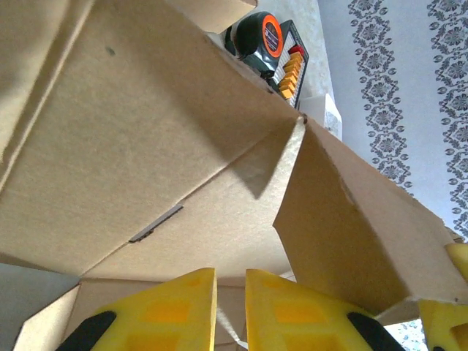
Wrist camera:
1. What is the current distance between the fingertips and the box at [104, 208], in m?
0.054 meters
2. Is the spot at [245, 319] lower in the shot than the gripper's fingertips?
yes
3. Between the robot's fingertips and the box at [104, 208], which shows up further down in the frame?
the robot's fingertips
